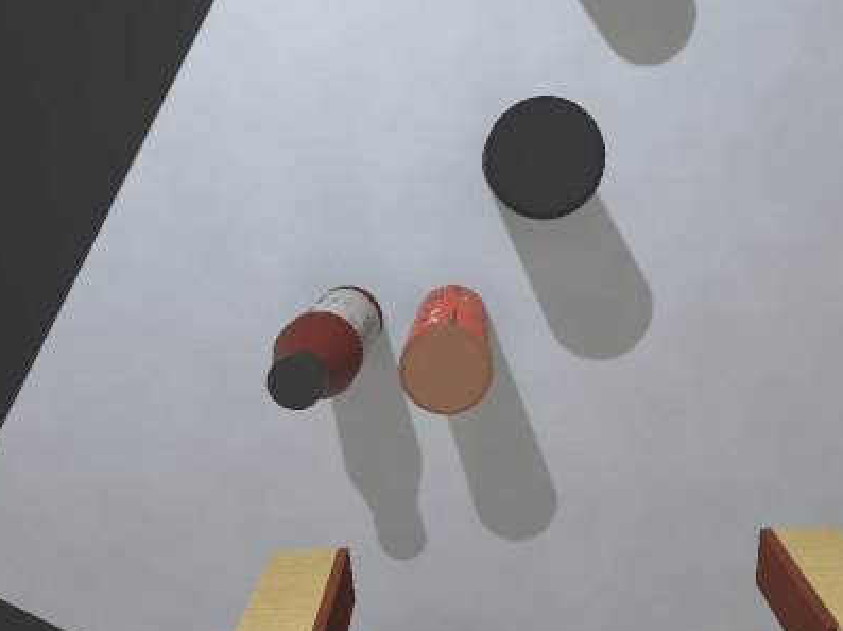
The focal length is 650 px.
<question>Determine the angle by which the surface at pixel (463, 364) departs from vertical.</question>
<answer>90 degrees</answer>
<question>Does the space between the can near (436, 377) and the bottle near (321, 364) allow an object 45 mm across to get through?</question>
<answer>no</answer>
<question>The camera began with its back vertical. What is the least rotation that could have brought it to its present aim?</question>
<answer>77 degrees</answer>
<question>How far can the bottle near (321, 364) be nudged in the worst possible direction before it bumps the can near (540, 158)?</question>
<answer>118 mm</answer>
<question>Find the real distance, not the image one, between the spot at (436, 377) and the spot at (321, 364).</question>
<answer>62 mm</answer>
